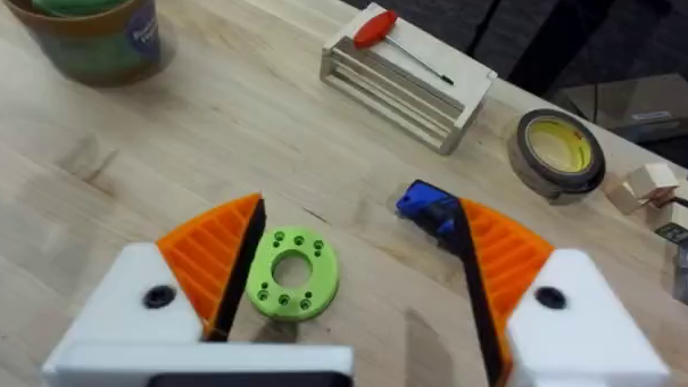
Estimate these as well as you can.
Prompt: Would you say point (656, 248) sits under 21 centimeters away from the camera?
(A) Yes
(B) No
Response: (B) No

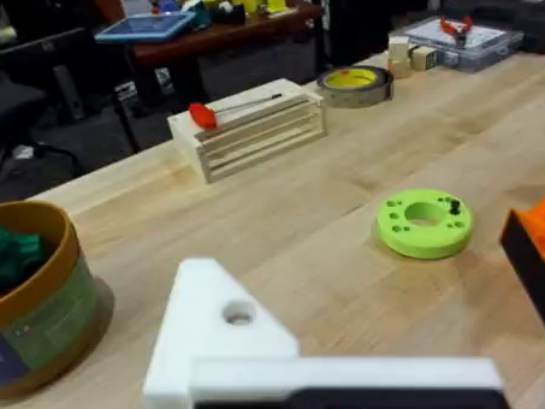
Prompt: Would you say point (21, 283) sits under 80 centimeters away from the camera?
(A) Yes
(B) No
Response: (A) Yes

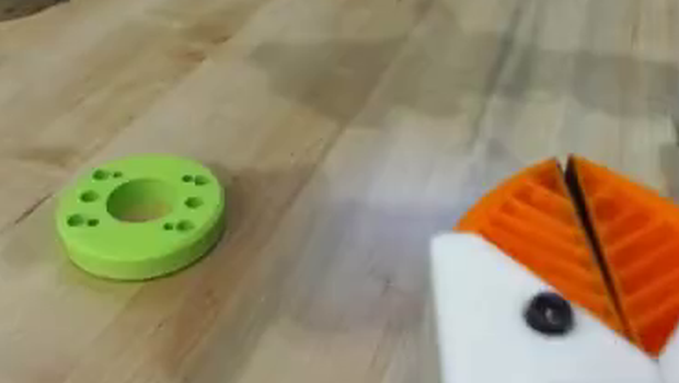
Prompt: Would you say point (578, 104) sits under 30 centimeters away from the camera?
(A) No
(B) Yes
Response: (A) No

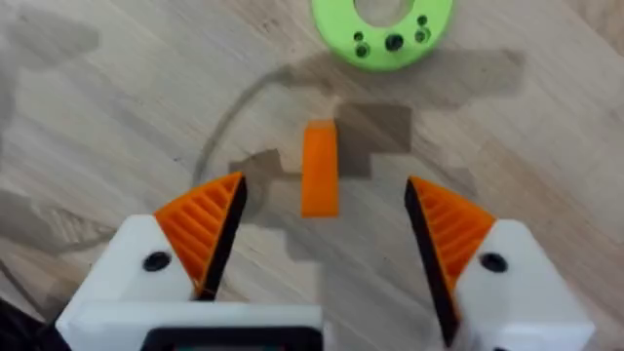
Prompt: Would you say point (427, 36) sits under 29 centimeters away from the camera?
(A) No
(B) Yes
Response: (B) Yes

